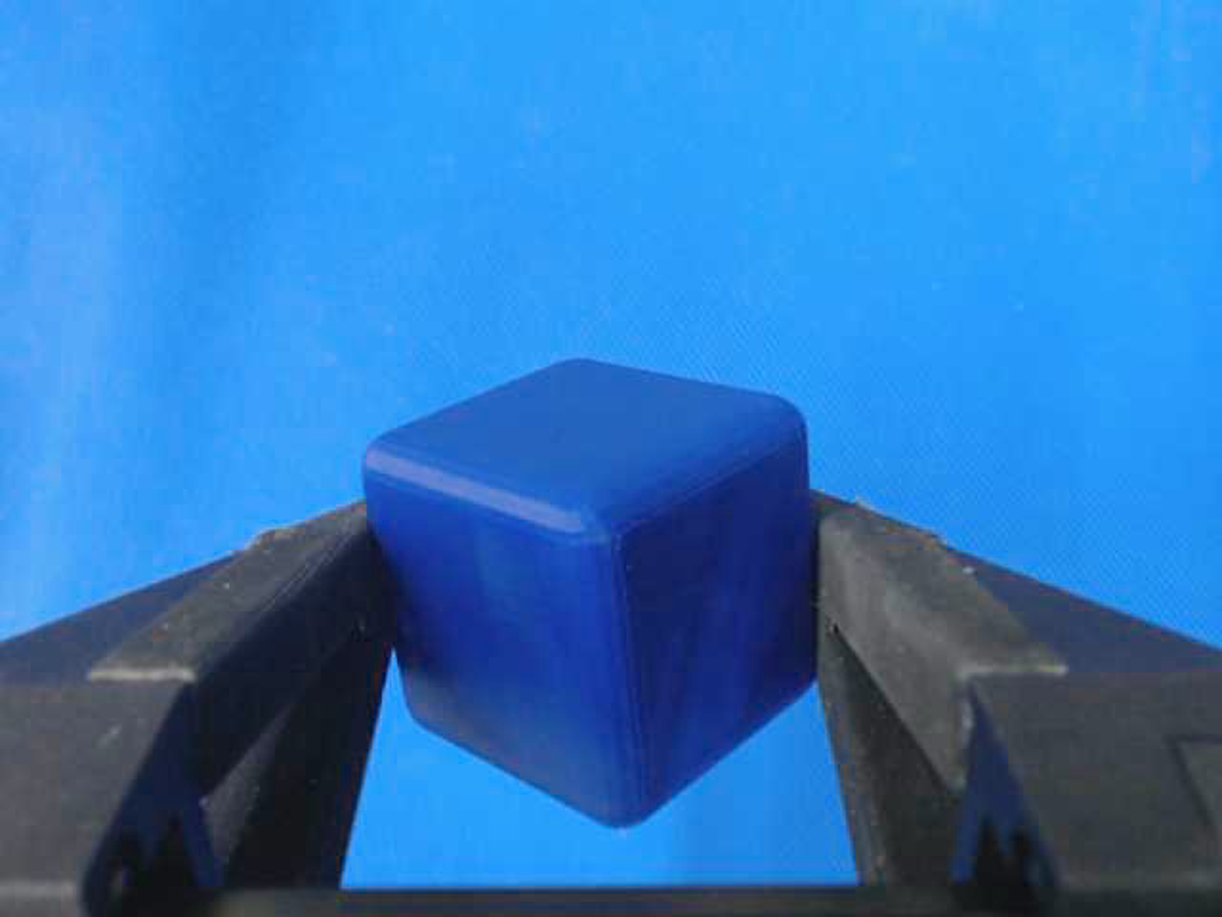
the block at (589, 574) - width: 4.5 cm
